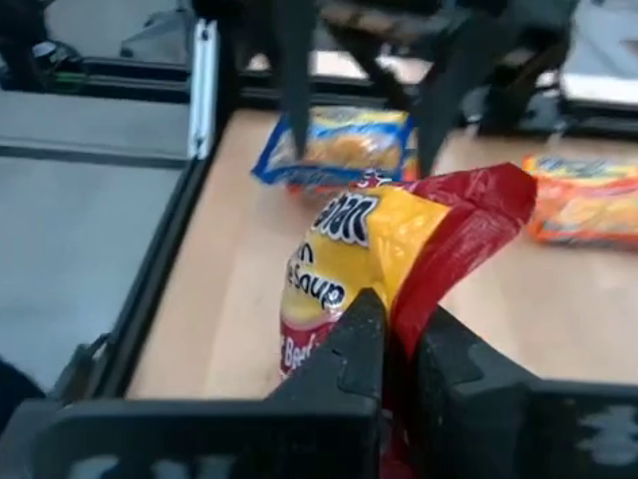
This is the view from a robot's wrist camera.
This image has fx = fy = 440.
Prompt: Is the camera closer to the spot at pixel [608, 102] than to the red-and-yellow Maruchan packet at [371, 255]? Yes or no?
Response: no

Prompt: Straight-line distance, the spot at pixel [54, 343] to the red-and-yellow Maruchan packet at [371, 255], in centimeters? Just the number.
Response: 128

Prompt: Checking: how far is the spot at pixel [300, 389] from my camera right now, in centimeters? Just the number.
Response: 6

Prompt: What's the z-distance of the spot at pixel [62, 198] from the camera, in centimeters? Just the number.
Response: 154

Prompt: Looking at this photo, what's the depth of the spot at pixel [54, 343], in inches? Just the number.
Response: 45

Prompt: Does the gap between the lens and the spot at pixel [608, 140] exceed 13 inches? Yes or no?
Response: yes

